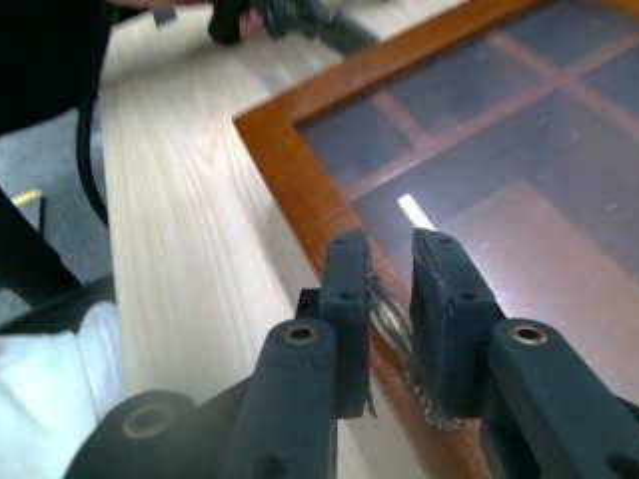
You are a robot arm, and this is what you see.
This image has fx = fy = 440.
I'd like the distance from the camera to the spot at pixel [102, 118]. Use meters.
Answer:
I'd say 0.350 m.
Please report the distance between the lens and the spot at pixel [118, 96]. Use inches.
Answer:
14.3 in, roughly.
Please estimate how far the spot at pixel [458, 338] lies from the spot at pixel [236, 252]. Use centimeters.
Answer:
Close to 18.1 cm.
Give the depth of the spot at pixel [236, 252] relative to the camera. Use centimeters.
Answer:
24.2 cm or so.
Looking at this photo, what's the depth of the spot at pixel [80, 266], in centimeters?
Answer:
I'd say 124.7 cm.
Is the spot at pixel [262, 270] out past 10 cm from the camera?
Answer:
Yes
